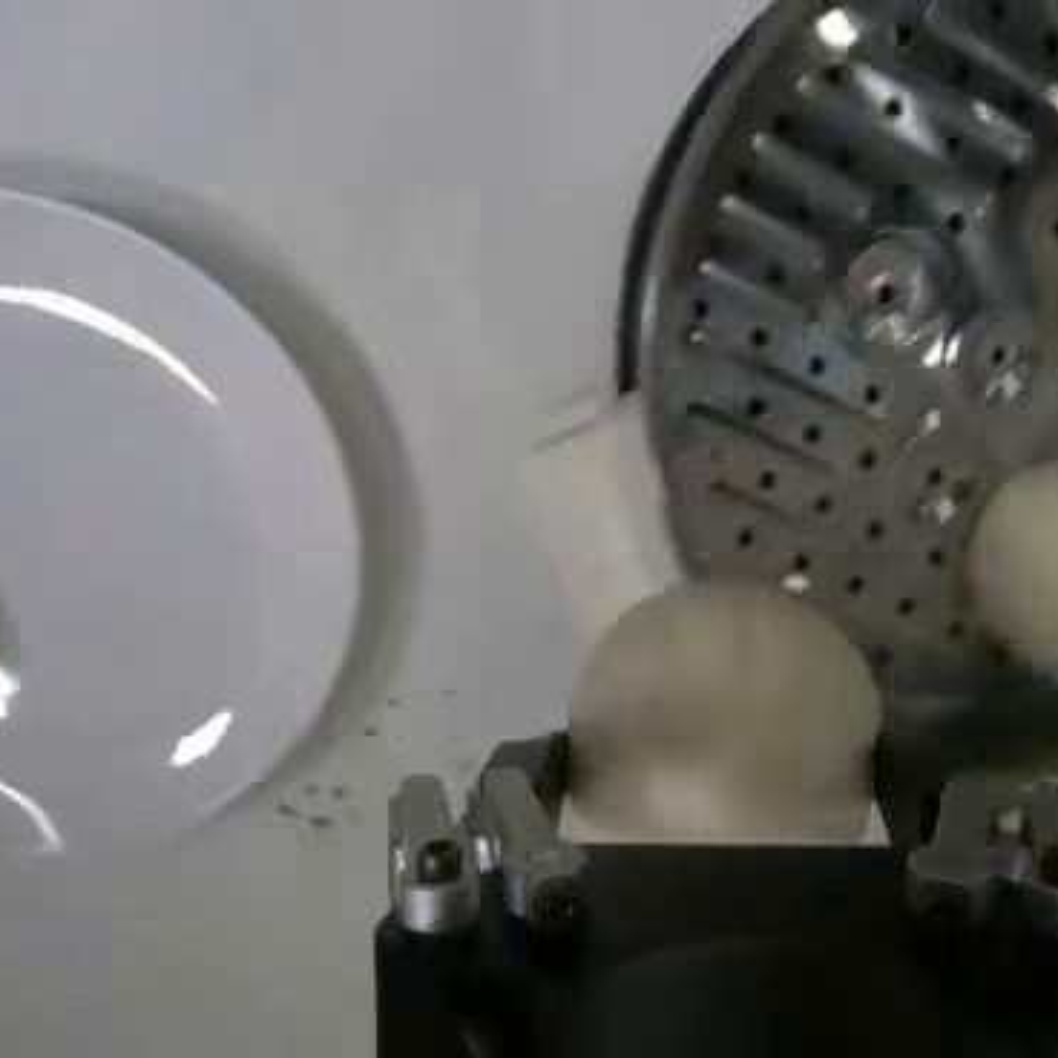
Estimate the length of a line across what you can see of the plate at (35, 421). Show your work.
True size ~ 32.3 cm
Edges: (53, 202), (53, 852)
Apparent size = 852 - 202 = 650 px
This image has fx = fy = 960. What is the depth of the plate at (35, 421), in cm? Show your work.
Distance = focal length * true size / apparent size = 960 * 32.3 / 650 = 47.7 cm
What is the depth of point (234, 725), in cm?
49.0
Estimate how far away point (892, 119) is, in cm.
33.3
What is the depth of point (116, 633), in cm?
47.4
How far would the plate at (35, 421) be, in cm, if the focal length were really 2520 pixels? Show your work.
Distance = focal length * true size / apparent size = 2520 * 32.3 / 650 = 125.2 cm
